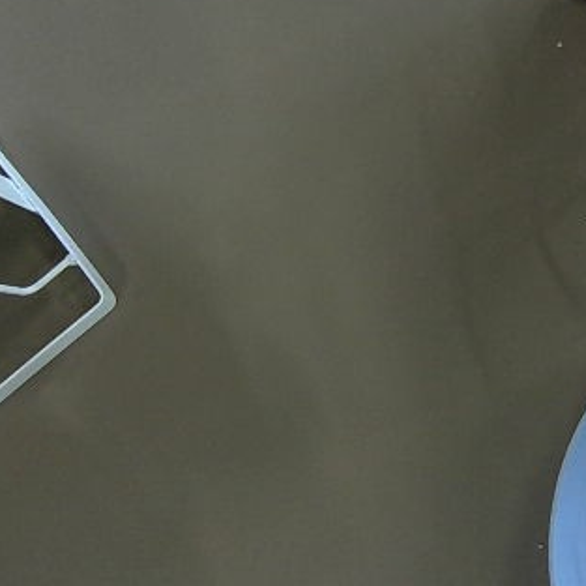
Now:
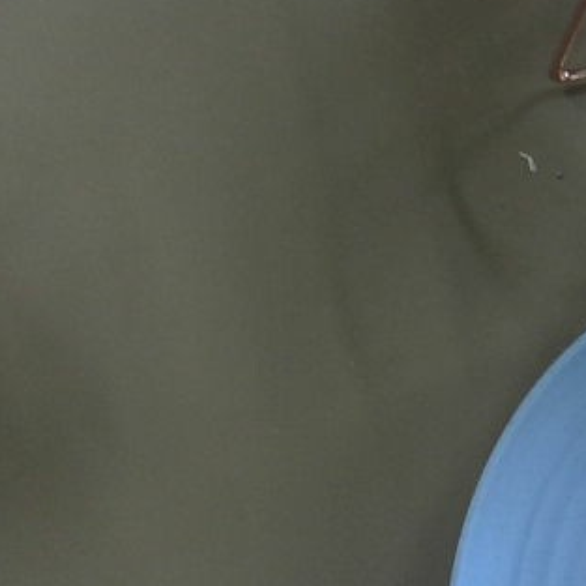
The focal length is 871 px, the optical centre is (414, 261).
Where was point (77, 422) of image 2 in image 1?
[296, 414]
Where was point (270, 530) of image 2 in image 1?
[427, 483]
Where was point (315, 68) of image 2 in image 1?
[440, 159]
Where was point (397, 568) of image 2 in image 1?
[513, 507]
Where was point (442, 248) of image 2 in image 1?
[536, 286]
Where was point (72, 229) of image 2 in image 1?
[281, 283]
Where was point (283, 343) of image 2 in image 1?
[429, 357]
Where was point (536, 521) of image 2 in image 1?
out of view
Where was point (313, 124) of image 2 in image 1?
[441, 201]
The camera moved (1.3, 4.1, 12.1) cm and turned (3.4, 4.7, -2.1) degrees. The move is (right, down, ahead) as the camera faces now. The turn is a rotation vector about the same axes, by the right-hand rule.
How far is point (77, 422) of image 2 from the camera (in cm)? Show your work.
In image 1: (296, 414)
Lens distortion: small
Corrected for the turn = (296, 414) rotated by (-3.4, -4.7, 2.1) degrees = (214, 465)
Parallax in x = 214 - 77 = 137 px
Pixels from centre = 214 - 414 = -200 px
Depth = (focal length · move right - pixels from centre · move ahead) / parallax = (871 · 1.3 - (-200) · 12.1) / 137 = (1132.3 - (-2420)) / 137 = 3552.3 / 137 = 25.9 cm
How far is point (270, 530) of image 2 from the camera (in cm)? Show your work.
In image 1: (427, 483)
Lens distortion: small
Corrected for the turn = (427, 483) rotated by (-3.4, -4.7, 2.1) degrees = (346, 539)
Parallax in x = 346 - 270 = 76 px
Pixels from centre = 346 - 414 = -68 px
Depth = (focal length · move right - pixels from centre · move ahead) / parallax = (871 · 1.3 - (-68) · 12.1) / 76 = (1132.3 - (-822.8)) / 76 = 1955.1 / 76 = 25.7 cm
